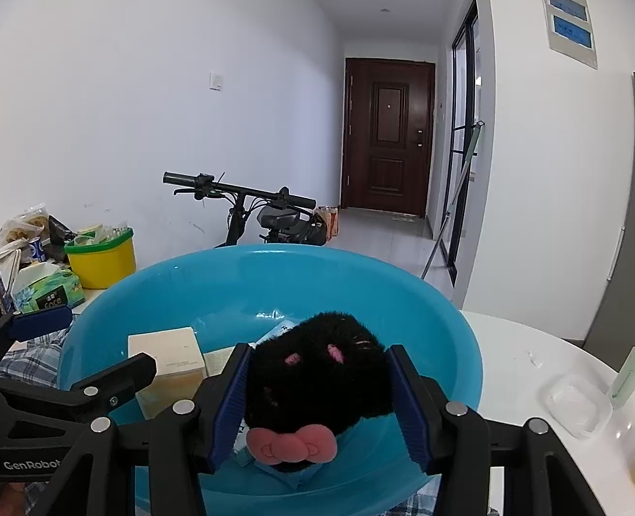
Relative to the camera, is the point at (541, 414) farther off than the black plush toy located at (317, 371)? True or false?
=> true
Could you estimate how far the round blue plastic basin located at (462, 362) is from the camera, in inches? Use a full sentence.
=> The distance between the lens and the round blue plastic basin located at (462, 362) is 7.1 inches.
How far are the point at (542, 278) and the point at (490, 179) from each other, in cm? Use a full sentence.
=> Taking depth into account, the point at (542, 278) and the point at (490, 179) are 61.2 centimeters apart.
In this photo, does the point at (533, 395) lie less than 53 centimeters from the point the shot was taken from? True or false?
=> true
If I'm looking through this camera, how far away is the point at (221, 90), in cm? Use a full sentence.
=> The point at (221, 90) sits 121.3 centimeters from the camera.
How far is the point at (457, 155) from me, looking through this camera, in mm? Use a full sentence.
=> From where the picture was taken, the point at (457, 155) is about 2521 millimeters away.
